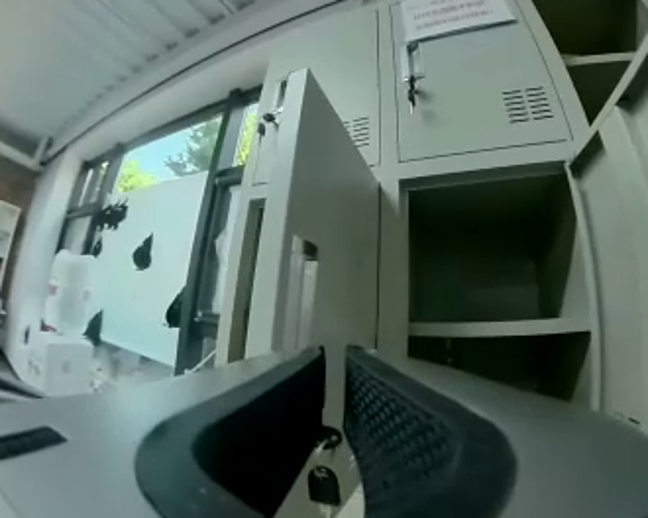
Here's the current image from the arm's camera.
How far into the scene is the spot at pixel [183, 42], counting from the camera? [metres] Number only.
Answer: 1.672
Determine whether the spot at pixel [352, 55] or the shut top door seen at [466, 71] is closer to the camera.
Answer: shut top door seen at [466, 71]
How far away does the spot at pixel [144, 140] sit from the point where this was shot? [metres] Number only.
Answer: 2.404
